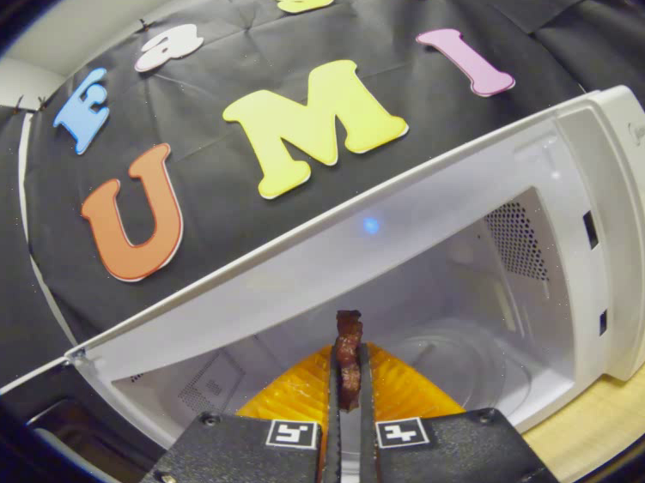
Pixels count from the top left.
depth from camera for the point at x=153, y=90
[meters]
0.535
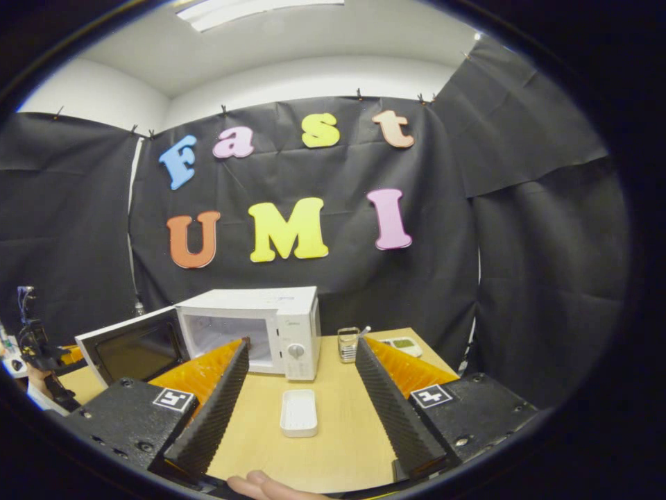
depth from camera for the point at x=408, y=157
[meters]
0.934
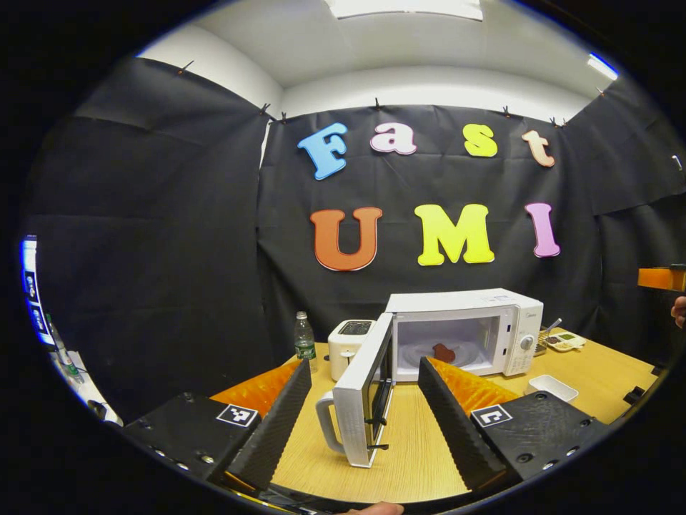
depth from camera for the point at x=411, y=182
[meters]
0.916
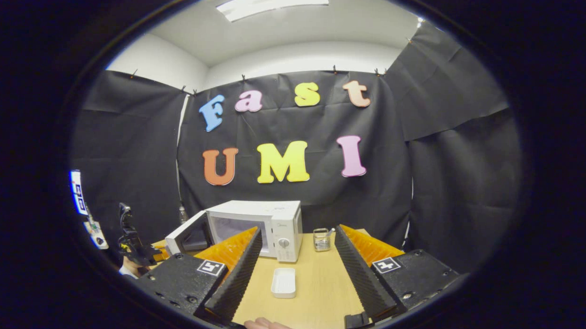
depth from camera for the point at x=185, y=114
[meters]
1.057
